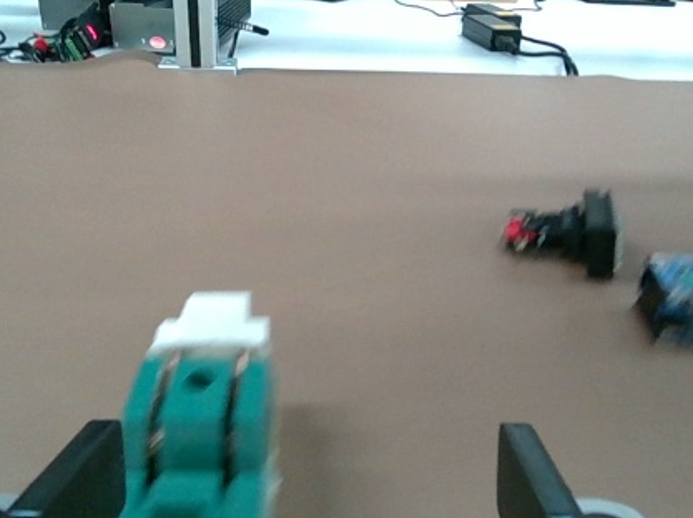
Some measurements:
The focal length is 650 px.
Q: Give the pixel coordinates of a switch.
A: 201,477
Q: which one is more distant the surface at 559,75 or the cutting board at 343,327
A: no cutting board visible
